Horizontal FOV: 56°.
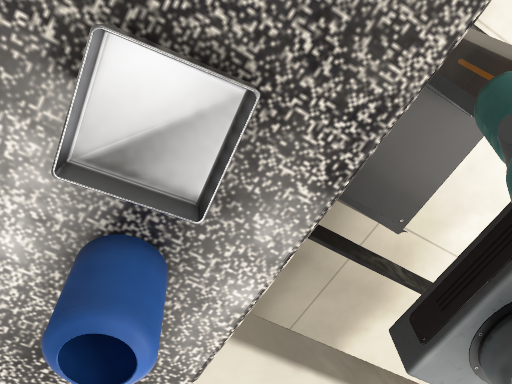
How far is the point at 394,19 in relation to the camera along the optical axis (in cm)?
37.6

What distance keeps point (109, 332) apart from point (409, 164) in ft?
3.14

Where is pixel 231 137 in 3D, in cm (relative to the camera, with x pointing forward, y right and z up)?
(40.3, -2.0, 4.5)

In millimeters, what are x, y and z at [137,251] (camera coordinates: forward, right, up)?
(438, -107, -54)

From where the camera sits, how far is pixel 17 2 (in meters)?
0.35

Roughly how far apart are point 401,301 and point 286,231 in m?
1.40

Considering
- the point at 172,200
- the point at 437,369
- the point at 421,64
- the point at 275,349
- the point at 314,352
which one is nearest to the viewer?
the point at 421,64

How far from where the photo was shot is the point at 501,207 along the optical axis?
61.59 inches

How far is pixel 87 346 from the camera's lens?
43.5 centimetres

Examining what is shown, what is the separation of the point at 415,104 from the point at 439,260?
0.75m

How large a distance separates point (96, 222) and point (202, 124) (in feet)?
0.45

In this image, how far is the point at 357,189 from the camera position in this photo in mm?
1196

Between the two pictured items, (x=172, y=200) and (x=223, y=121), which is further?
(x=172, y=200)

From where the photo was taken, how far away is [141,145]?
0.41m

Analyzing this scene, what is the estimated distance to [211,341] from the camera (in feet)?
1.72

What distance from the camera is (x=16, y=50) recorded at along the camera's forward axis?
14.43 inches

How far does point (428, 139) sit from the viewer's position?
45.06 inches

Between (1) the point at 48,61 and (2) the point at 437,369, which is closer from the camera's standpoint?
(1) the point at 48,61

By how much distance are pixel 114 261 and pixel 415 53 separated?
303 millimetres

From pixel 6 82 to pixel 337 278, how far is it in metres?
1.41

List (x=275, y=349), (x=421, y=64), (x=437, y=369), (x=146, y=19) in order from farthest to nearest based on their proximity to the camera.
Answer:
(x=275, y=349) → (x=437, y=369) → (x=421, y=64) → (x=146, y=19)

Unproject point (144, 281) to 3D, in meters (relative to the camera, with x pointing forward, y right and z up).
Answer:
(0.413, -0.095, -0.076)

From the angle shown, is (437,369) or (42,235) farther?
(437,369)
